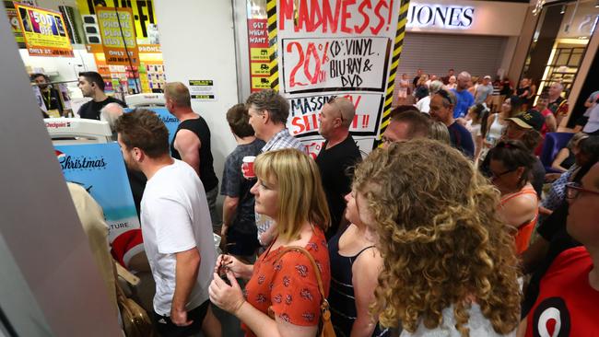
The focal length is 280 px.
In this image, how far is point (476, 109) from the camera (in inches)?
203

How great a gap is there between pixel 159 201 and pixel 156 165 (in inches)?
12.4

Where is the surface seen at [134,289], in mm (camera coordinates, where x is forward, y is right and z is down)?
(2252, -1351, 990)

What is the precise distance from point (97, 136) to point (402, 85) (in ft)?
33.3

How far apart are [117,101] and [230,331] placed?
356 centimetres

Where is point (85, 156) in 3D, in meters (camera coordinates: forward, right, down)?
(2.07, -1.61, -0.09)

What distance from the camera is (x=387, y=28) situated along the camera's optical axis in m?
2.26

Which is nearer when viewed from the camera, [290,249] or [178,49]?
[290,249]

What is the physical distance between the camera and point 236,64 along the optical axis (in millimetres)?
3377

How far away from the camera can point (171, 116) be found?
3693mm

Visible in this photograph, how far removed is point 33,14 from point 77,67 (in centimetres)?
329

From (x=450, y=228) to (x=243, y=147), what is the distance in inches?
82.1

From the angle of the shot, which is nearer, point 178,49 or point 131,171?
point 131,171

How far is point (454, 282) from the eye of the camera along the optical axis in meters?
0.79

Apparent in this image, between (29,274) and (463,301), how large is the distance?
38.6 inches

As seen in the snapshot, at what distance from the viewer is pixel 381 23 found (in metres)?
2.23

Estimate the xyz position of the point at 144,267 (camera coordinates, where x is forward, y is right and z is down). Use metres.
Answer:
(2.51, -1.41, 0.90)

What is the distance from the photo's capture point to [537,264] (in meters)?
1.55

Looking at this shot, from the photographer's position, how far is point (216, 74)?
3373 millimetres

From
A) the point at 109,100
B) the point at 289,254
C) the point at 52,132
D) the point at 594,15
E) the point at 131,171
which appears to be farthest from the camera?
the point at 594,15

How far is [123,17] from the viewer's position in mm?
4348

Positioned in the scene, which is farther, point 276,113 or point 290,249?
point 276,113

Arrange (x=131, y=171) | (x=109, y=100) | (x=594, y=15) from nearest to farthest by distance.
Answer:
1. (x=131, y=171)
2. (x=109, y=100)
3. (x=594, y=15)
